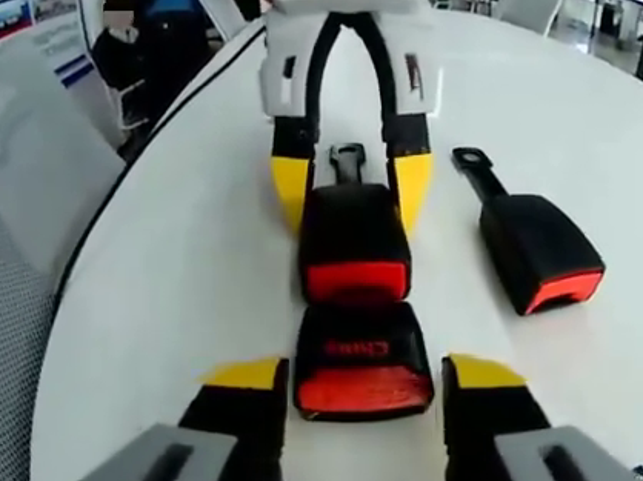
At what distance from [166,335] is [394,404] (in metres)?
0.117

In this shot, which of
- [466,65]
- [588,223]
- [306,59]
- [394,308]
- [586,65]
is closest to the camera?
[394,308]

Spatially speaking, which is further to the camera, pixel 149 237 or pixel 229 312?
pixel 149 237

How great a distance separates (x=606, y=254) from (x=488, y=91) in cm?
28.9

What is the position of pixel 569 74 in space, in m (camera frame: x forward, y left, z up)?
(0.449, -0.500, 0.332)

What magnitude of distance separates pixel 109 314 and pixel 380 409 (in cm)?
15.9

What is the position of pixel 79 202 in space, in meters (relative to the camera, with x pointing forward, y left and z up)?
(0.229, 0.218, 0.029)

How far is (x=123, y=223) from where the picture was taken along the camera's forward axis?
220 millimetres

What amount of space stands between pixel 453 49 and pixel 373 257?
596 millimetres

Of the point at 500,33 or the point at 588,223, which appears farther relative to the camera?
the point at 500,33

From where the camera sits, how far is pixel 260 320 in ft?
0.509

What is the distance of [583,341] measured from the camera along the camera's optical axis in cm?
11.9

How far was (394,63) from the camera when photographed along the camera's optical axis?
14.7cm

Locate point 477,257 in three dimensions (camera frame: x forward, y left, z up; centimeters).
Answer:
(16.8, -8.7, -1.1)

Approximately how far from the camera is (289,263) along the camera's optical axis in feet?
0.590

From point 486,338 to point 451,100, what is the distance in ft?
0.958

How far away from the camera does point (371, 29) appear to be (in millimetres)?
146

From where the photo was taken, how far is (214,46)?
0.939 m

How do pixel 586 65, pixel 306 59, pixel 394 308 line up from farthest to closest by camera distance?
pixel 586 65 → pixel 306 59 → pixel 394 308

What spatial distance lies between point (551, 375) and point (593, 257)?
6.2 centimetres

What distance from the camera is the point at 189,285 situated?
17.4 centimetres

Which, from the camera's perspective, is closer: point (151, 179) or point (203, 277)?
point (203, 277)

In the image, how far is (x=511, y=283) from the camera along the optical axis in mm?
140
